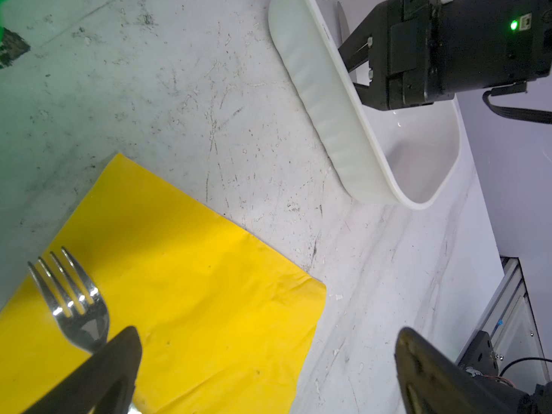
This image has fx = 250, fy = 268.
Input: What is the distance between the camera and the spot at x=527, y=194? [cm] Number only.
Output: 48.3
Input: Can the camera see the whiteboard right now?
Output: no
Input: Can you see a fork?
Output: yes
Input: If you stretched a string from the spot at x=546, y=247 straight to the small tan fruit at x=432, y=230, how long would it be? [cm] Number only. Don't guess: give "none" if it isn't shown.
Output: none
